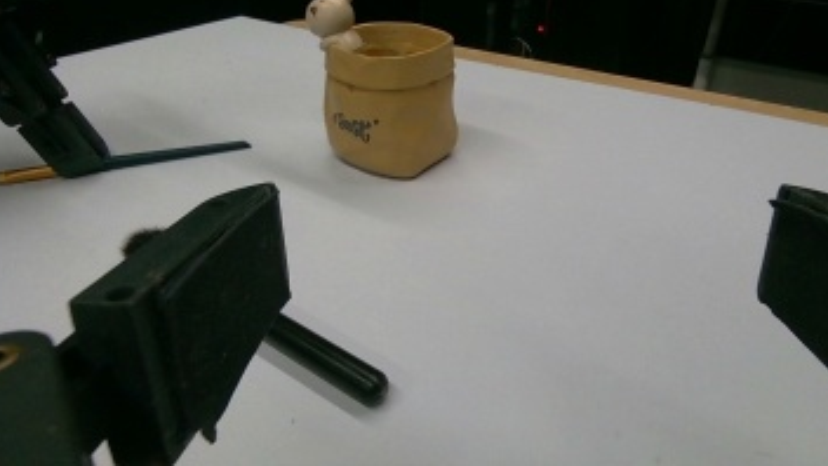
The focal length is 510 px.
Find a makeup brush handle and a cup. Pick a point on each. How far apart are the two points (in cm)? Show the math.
Makeup brush handle: at (335, 363), depth ≈ 17.9 cm
Cup: at (391, 100), depth ≈ 28.5 cm
Offset across the image ≈ 11.0 cm
Depth offset = 28.5 − 17.9 = 10.6 cm
Straight-line distance = √(offset across the image² + depth offset²) = √(11.0² + 10.6²) = 15.3 cm
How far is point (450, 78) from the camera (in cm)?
30.7
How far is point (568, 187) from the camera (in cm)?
30.6
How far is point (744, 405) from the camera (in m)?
0.175
